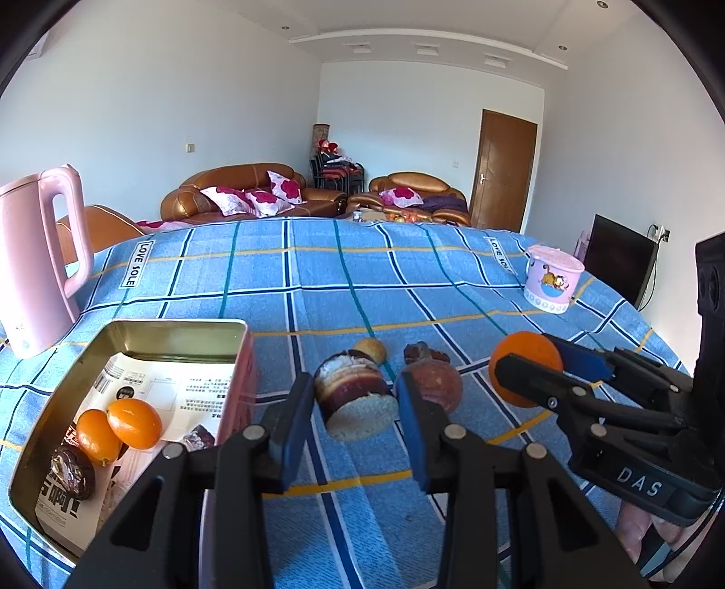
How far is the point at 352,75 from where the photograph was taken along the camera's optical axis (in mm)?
3223

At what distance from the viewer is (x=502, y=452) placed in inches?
2.66

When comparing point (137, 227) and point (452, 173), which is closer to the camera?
point (137, 227)

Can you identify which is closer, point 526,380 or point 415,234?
point 526,380

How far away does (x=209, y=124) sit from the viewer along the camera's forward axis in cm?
203.8

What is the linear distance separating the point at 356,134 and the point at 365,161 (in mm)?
476

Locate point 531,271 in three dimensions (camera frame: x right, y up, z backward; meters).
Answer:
(0.280, 0.062, -0.371)

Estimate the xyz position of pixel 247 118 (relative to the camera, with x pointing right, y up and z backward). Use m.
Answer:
(-1.240, 2.221, -2.474)

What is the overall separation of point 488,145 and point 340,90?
2.440m

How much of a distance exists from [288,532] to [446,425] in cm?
10.8

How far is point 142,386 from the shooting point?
0.584ft

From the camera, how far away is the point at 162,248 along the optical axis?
33.6cm

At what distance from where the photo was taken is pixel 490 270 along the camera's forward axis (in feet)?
1.419

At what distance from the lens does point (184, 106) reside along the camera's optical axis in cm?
167.3

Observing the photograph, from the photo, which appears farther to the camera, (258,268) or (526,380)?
(258,268)

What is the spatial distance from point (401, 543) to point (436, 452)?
0.090 meters

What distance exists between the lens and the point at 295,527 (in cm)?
11.3
